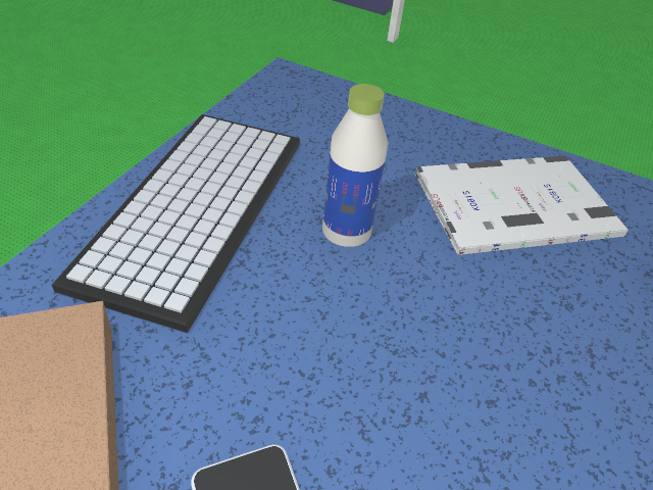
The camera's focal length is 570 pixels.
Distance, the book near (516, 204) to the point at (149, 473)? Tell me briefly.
Somewhere around 462 millimeters.
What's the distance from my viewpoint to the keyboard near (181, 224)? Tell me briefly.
568 millimeters from the camera.
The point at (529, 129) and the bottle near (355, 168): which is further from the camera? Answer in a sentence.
I'd go with the point at (529, 129).
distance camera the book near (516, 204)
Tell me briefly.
About 645 millimeters.
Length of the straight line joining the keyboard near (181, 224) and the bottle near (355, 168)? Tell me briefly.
Around 183 millimeters.
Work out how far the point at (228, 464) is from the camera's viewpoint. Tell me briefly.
Close to 410 millimeters.
